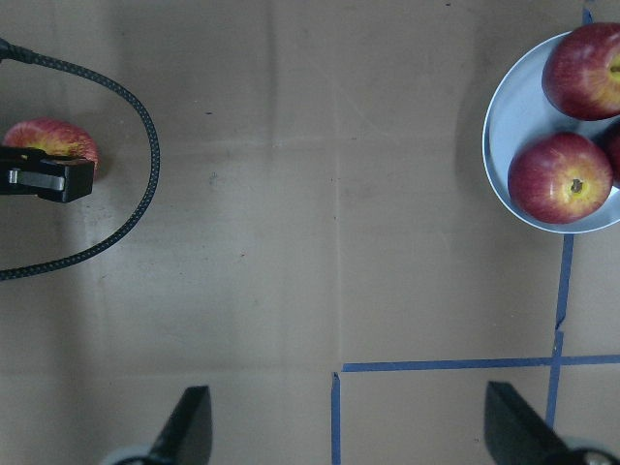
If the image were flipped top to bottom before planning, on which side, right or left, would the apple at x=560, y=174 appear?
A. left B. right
B
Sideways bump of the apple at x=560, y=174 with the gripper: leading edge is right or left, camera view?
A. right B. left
A
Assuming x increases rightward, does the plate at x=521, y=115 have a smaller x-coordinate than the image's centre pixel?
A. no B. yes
A
